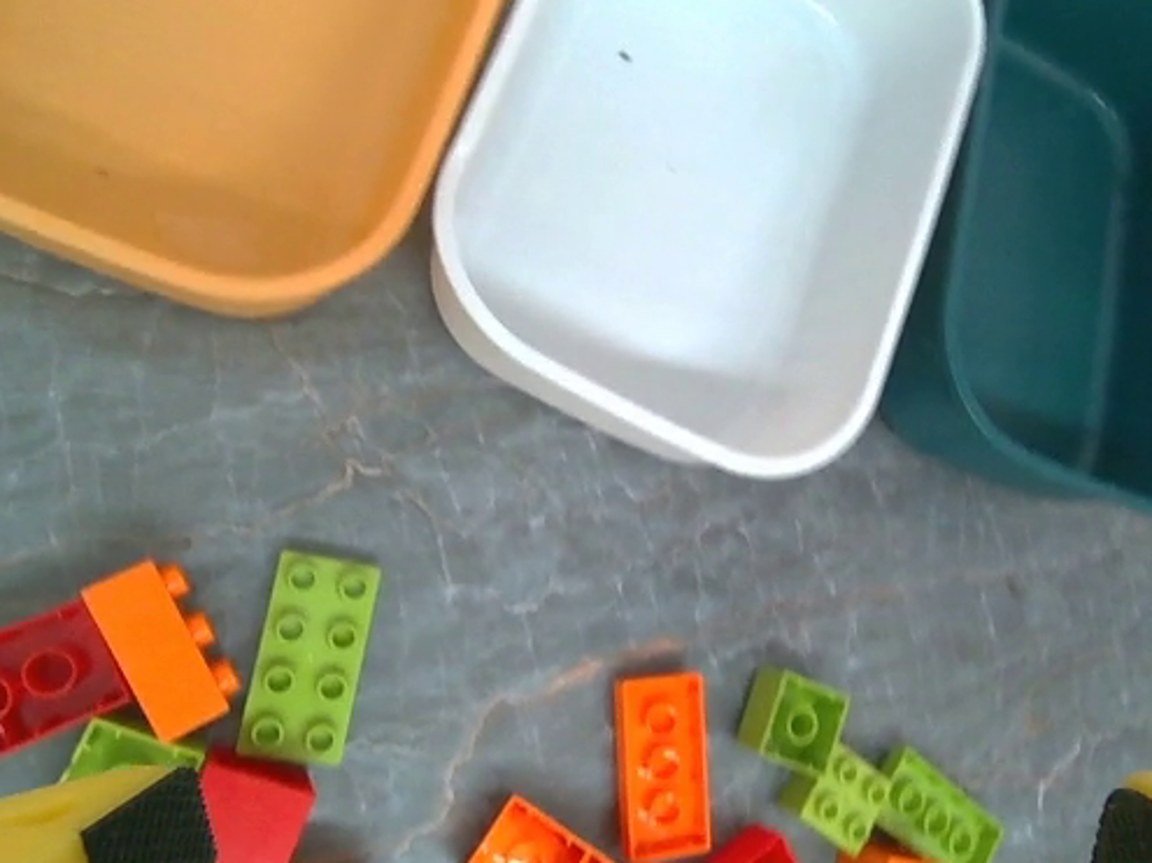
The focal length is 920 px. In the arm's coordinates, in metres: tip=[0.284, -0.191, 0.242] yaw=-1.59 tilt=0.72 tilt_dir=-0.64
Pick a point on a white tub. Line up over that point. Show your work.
White tub: pixel (699, 170)
Going straight down, the gripper lands at: (345, 660)
Gap right in the image ≈ 0.133 m
Gap up in the image ≈ 0.190 m
Image right, in the arm's axes = (cos(yaw), sin(yaw)) = (cos(-1.59), sin(-1.59)) = (-0.019, -1.000)
Image up, in the arm's axes = (-sin(yaw), cos(yaw)) = (1.000, -0.019)
Move = gap right × image right + gap up × image up = 0.133 × (-0.019, -1.000) + 0.190 × (1.000, -0.019) = (0.187, -0.137) m
Target = tip + move = (0.284, -0.191) + (0.187, -0.137) = (0.471, -0.328) m
Distance to move = √(0.187² + (-0.137)²) = 0.232 m
Lined up to begin with (within 0.02 m)? 0.232 ≥ 0.02, so no
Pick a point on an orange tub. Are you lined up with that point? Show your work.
Orange tub: pixel (187, 77)
Going straight down, the gripper lands at: (345, 660)
Gap right in the image ≈ -0.055 m
Gap up in the image ≈ 0.189 m
Image right, in the arm's axes = (cos(yaw), sin(yaw)) = (cos(-1.59), sin(-1.59)) = (-0.019, -1.000)
Image up, in the arm's axes = (-sin(yaw), cos(yaw)) = (1.000, -0.019)
Move = gap right × image right + gap up × image up = -0.055 × (-0.019, -1.000) + 0.189 × (1.000, -0.019) = (0.190, 0.051) m
Target = tip + move = (0.284, -0.191) + (0.190, 0.051) = (0.474, -0.140) m
Distance to move = √(0.190² + 0.051²) = 0.197 m
Lined up (within 0.02 m)? 0.197 ≥ 0.02, so no
